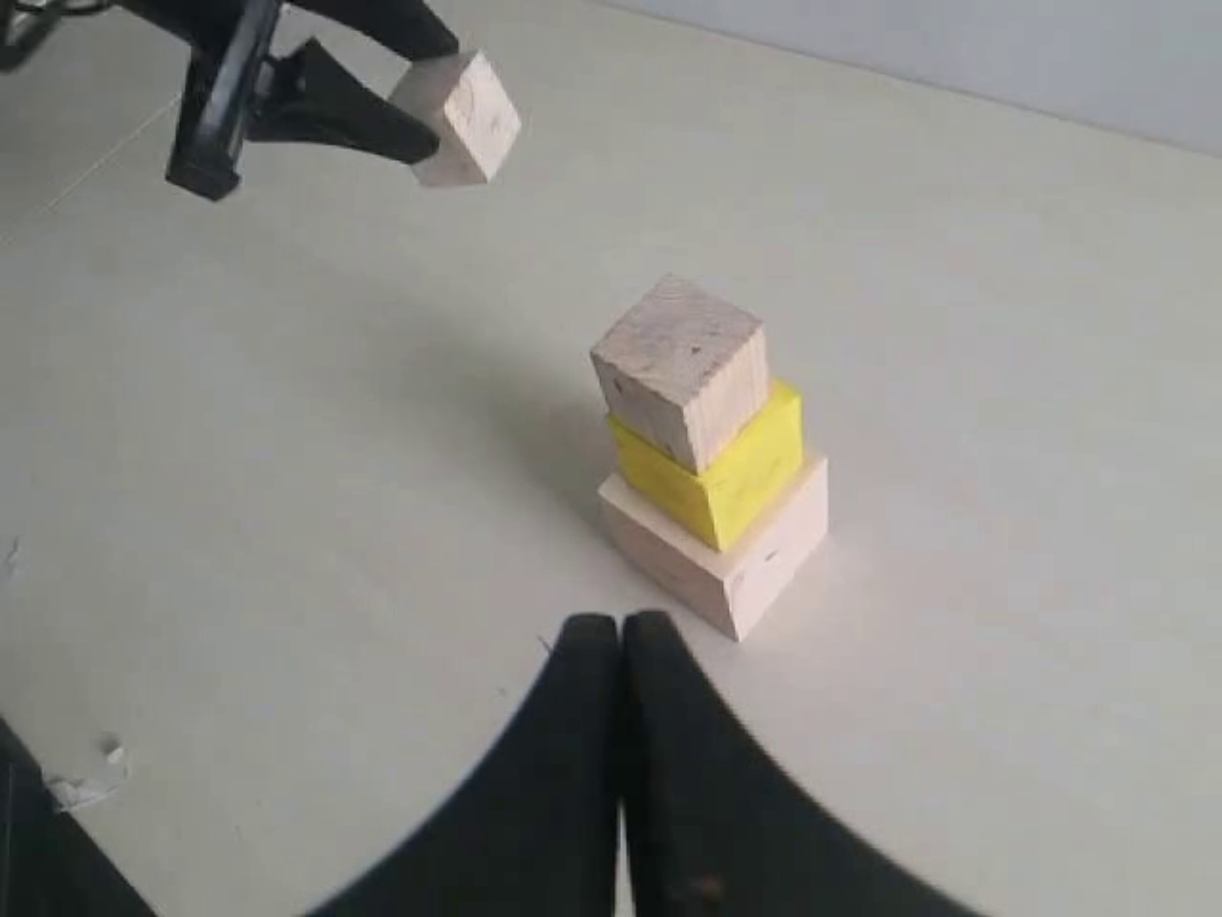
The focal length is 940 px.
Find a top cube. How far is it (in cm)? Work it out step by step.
Location: (680, 363)
Endpoints: (626, 314), (746, 421)
Apparent span = sqrt((746 - 626)^2 + (421 - 314)^2) = 161 px
Actual span: about 6.6 cm
Distance from the camera = focal length * actual span / apparent span = 940 * 6.6 / 161 = 38.5 cm
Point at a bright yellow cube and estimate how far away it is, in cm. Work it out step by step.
Location: (718, 501)
Endpoints: (638, 489), (802, 453)
Apparent span = sqrt((802 - 638)^2 + (489 - 453)^2) = 168 px
Actual span: about 7.8 cm
Distance from the camera = focal length * actual span / apparent span = 940 * 7.8 / 168 = 43.6 cm
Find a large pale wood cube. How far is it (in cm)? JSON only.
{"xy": [732, 587], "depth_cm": 43.9}
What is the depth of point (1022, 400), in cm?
53.6
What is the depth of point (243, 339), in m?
0.70
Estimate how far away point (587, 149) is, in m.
0.74
